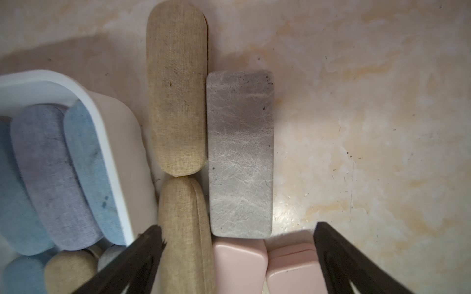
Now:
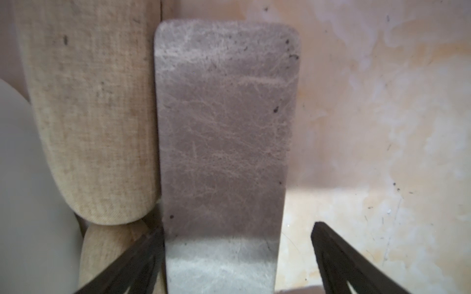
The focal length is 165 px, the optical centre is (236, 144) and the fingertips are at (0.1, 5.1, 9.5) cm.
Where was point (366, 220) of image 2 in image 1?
[333, 178]
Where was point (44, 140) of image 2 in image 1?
[154, 130]
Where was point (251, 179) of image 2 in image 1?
[254, 145]
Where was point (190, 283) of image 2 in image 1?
[223, 210]
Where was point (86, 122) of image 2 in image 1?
[176, 119]
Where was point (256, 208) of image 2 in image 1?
[258, 160]
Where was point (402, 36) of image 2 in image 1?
[336, 66]
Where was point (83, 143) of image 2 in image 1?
[173, 129]
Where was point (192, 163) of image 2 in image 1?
[224, 138]
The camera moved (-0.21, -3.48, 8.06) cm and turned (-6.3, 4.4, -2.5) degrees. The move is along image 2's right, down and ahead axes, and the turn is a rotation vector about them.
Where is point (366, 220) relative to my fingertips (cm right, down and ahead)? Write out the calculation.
Same point in image 1: (333, 178)
Lens distortion: small
Without the rotation = (333, 178) rotated by (6.3, -4.4, 2.5) degrees = (314, 162)
Parallax in y = 162 - 220 = -58 px
Pixels from centre = 162 - 144 = 18 px
Depth = (focal length * move down - pixels from centre * move ahead) / parallax = (165 * (-3.48) - 18 * 8.06) / (-58) = (-574.2 - 145.08) / (-58) = -719.28 / (-58) = 12.4 cm
Right of the camera ~ 9.8 cm
Down from the camera ~ 5.3 cm
Offset = (right, down, depth) - fingertips = (9.8, 5.3, 12.4) - (0.1, 5.1, 9.5) = (9.7, 0.2, 2.9) cm
Would the fingertips close on that exact spot? no
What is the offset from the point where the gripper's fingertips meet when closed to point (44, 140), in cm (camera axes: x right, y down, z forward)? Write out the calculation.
Same point in image 1: (154, 130)
Lens distortion: small
Without the rotation = (154, 130) rotated by (6.3, -4.4, 2.5) degrees = (137, 106)
Parallax in x = 137 - 44 = 93 px
Pixels from centre = 137 - 236 = -99 px
Depth = (focal length * move right - pixels from centre * move ahead) / parallax = (165 * (-0.21) - (-99) * 8.06) / 93 = (-34.65 - (-797.94)) / 93 = 763.29 / 93 = 8.2 cm
Right of the camera = (x - centre x) * depth / focal length = (44 - 236) * 8.2 / 165 = -9.5 cm
Down from the camera = (y - centre y) * depth / focal length = (140 - 144) * 8.2 / 165 = -0.2 cm
Offset = (right, down, depth) - fingertips = (-9.5, -0.2, 8.2) - (0.1, 5.1, 9.5) = (-9.6, -5.3, -1.3) cm
Would the fingertips close on that exact spot? no
